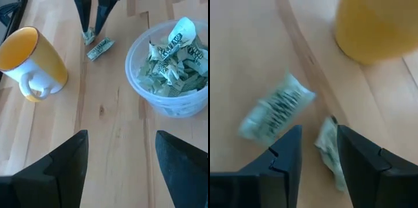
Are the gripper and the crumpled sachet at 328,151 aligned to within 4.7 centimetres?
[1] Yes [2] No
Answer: [1]
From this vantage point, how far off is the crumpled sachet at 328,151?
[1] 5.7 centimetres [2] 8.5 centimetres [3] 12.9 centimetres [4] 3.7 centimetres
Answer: [3]
